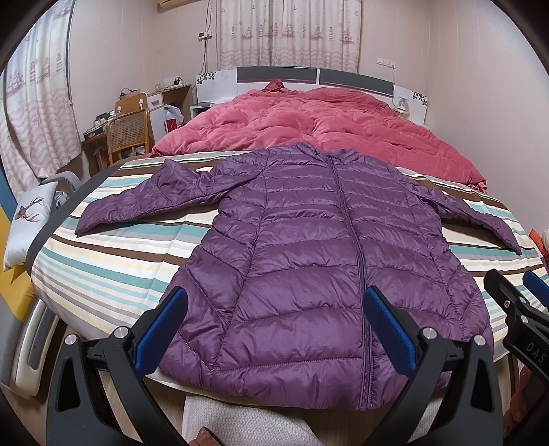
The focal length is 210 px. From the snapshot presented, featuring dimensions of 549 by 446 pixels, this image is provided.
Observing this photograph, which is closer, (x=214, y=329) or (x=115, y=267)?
(x=214, y=329)

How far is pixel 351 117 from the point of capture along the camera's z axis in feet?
2.750

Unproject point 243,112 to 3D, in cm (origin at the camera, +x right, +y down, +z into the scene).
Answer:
(-14.1, -55.1, 86.8)

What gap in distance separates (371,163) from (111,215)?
0.660 meters

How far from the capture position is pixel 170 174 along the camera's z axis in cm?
40.8

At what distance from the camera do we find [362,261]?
10.24 inches

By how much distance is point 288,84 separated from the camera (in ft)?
6.293

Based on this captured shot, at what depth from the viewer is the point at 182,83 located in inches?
78.94

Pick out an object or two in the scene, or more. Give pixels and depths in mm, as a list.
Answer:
- purple puffer jacket [319,274]: 247 mm
- red comforter [309,127]: 767 mm
- striped sheet [113,264]: 291 mm

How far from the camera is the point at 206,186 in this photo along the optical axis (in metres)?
0.394

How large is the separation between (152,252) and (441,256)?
491 mm

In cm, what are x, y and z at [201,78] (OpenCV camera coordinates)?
(-87.6, -182.4, 194.7)

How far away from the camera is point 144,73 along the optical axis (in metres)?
1.655

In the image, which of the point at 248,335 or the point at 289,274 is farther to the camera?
the point at 289,274

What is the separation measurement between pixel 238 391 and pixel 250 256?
174 millimetres

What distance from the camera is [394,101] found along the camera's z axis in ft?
5.952

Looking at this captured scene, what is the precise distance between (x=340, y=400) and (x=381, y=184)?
0.439 metres

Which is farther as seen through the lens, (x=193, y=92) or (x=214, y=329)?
(x=193, y=92)
